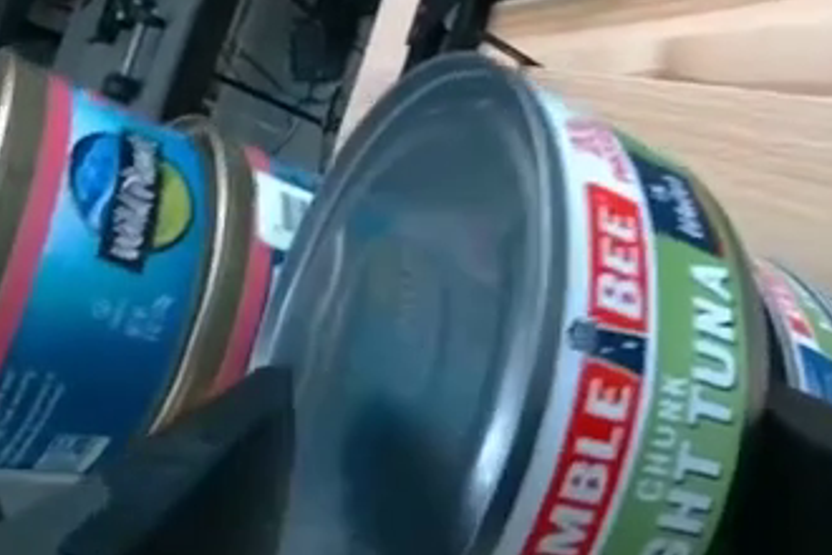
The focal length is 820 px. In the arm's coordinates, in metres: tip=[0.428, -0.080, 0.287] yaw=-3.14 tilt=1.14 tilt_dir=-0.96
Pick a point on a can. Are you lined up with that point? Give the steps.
Can: at (59, 311)
Where the gripper would land if lowered straight down: (511, 399)
Offset right in the picture ≈ -0.064 m
Offset up in the picture ≈ 0.023 m
Picture right, in the arm's axes = (cos(yaw), sin(yaw)) = (cos(-3.14), sin(-3.14)) = (-1.000, -0.002)
Picture up, in the arm's axes = (-sin(yaw), cos(yaw)) = (0.002, -1.000)
Move = offset right × picture right + offset up × picture up = -0.064 × (-1.000, -0.002) + 0.023 × (0.002, -1.000) = (0.064, -0.023) m
Target = tip + move = (0.428, -0.080) + (0.064, -0.023) = (0.492, -0.103) m
Length of the move = √(0.064² + (-0.023)²) = 0.068 m
Lined up (within 0.02 m)? 0.068 ≥ 0.02, so no
